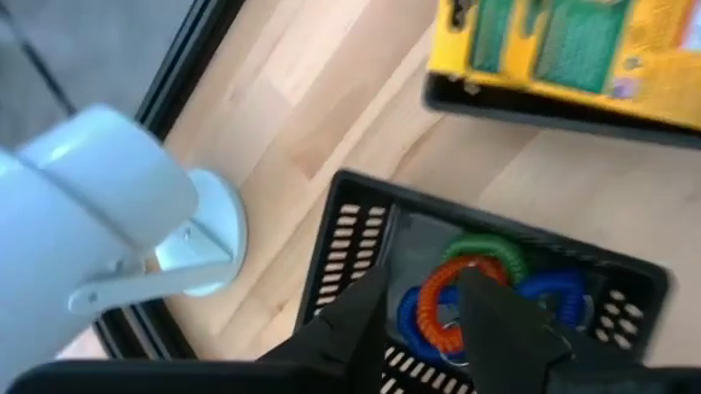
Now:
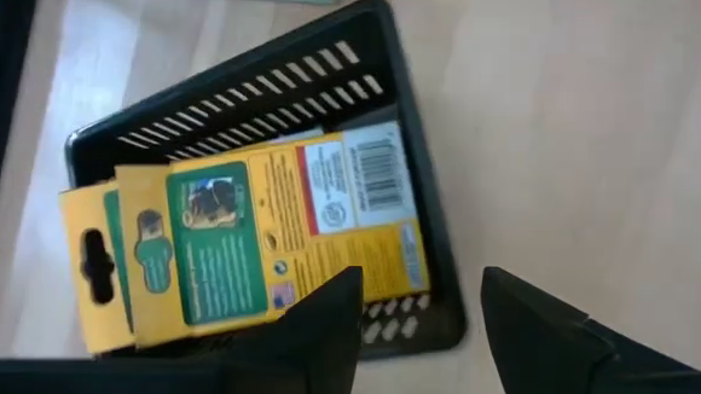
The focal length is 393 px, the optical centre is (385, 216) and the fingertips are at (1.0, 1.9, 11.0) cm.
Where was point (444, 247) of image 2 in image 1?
out of view
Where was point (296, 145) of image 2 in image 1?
out of view
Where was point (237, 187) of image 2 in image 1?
out of view
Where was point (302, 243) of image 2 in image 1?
[663, 49]
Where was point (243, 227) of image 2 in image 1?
[614, 13]
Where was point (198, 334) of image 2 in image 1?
[530, 90]
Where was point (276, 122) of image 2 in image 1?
out of view
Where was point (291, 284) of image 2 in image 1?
[634, 82]
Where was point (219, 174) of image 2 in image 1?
out of view
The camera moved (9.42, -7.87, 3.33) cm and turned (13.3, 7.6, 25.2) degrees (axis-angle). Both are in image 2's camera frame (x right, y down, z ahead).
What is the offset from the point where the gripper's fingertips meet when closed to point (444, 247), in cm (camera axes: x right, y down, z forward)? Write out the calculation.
Match in image 1: out of view, so can't triangulate
Depth ≈ 11.9 cm
Right of the camera = (x - centre x) · depth / focal length = (444 - 385) · 11.9 / 393 = 1.8 cm
Down from the camera = (y - centre y) · depth / focal length = (247 - 216) · 11.9 / 393 = 0.9 cm
From the fingertips = (right, down, depth) - fingertips = (1.8, 0.9, 11.9) - (1.0, 1.9, 11.0) = (0.8, -1.0, 0.9) cm
Between the fingers? maybe
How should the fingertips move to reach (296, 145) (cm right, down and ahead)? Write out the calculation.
Match in image 1: out of view, so can't triangulate
Depth ≈ 16.1 cm
Right of the camera = (x - centre x) · depth / focal length = (296 - 385) · 16.1 / 393 = -3.6 cm
Down from the camera = (y - centre y) · depth / focal length = (145 - 216) · 16.1 / 393 = -2.9 cm
From the fingertips = (right, down, depth) - fingertips = (-3.6, -2.9, 16.1) - (1.0, 1.9, 11.0) = (-4.6, -4.8, 5.1) cm
Between the fingers? no
